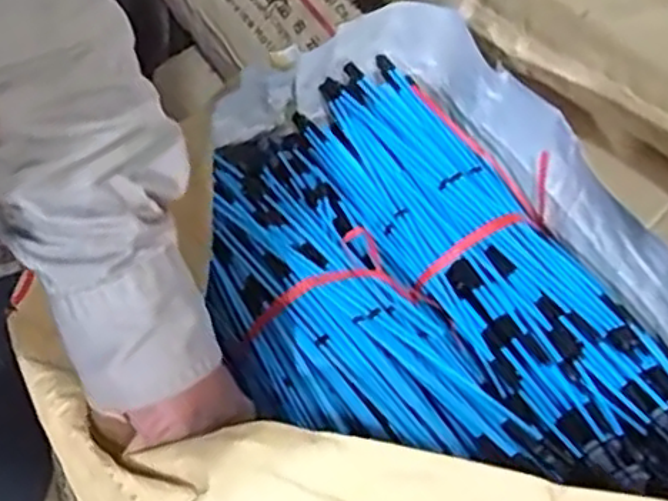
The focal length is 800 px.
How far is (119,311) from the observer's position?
0.323 m

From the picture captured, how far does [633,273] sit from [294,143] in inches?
9.04

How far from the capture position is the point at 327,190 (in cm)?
51.4

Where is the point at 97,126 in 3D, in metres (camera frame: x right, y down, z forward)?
(-0.094, -0.050, 0.311)

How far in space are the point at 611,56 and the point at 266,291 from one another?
273mm

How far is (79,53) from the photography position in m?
0.297

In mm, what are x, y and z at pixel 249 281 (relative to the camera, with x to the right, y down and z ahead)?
(-49, 18, 460)

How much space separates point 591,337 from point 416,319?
0.293 feet

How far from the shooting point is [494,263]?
46.2 centimetres

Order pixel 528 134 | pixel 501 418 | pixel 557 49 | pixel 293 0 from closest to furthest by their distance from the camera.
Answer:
pixel 501 418 < pixel 528 134 < pixel 557 49 < pixel 293 0

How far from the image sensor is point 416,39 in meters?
0.563

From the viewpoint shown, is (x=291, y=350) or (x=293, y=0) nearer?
(x=291, y=350)

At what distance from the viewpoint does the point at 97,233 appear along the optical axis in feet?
1.033

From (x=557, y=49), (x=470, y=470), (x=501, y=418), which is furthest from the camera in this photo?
(x=557, y=49)

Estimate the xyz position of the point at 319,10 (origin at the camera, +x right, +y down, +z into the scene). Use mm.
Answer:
(-16, -244, 813)

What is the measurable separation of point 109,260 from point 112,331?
30mm

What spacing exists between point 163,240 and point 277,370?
0.125 m

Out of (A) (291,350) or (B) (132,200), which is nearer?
(B) (132,200)

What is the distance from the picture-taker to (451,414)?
398 millimetres

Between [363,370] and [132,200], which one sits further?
[363,370]

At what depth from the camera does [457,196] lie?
48.5 centimetres

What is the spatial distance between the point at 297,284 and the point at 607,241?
175mm

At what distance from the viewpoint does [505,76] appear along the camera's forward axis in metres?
0.499
